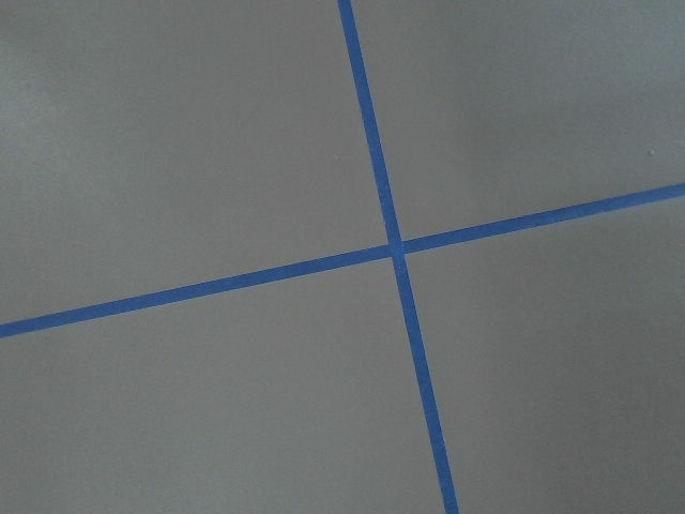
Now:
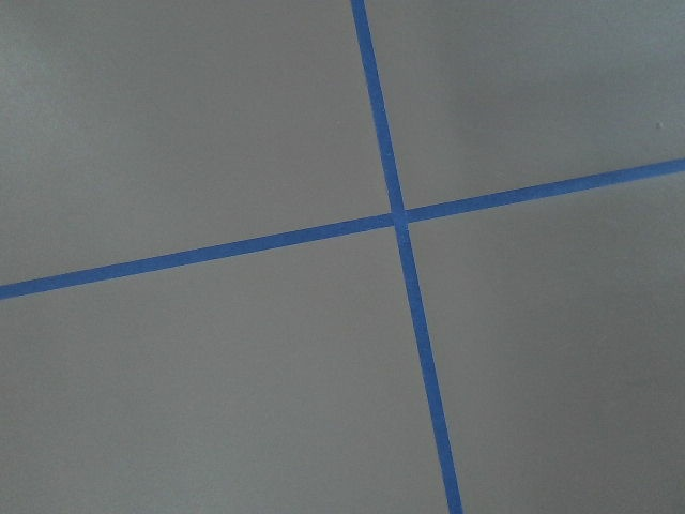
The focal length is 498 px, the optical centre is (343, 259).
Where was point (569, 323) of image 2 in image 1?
[565, 349]
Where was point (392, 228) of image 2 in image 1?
[389, 259]
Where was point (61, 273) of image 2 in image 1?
[69, 309]
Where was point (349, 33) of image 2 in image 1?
[344, 69]
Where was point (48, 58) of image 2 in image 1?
[52, 100]
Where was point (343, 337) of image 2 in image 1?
[343, 367]
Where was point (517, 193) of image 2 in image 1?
[511, 222]
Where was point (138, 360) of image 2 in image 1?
[145, 392]
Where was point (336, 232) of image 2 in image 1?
[335, 264]
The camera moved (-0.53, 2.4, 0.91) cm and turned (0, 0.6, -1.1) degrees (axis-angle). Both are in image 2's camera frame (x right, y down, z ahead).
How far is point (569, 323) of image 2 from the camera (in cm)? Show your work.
Match in image 1: (565, 349)
Lens distortion: small
Corrected for the turn = (565, 349) rotated by (0, -0.6, 1.1) degrees = (557, 353)
Parallax in y = 353 - 323 = 30 px
Pixels from centre = 353 - 259 = 94 px
Depth = (focal length * move down - pixels from centre * move ahead) / parallax = (498 * 2.4 - 94 * 0.91) / 30 = (1195.2 - 85.54) / 30 = 1109.66 / 30 = 37.0 cm
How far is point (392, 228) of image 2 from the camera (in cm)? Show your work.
Match in image 1: (389, 259)
Lens distortion: small
Corrected for the turn = (389, 259) rotated by (0, -0.6, 1.1) degrees = (384, 260)
Parallax in y = 260 - 228 = 32 px
Pixels from centre = 260 - 259 = 1 px
Depth = (focal length * move down - pixels from centre * move ahead) / parallax = (498 * 2.4 - 1 * 0.91) / 32 = (1195.2 - 0.91) / 32 = 1194.29 / 32 = 37.3 cm
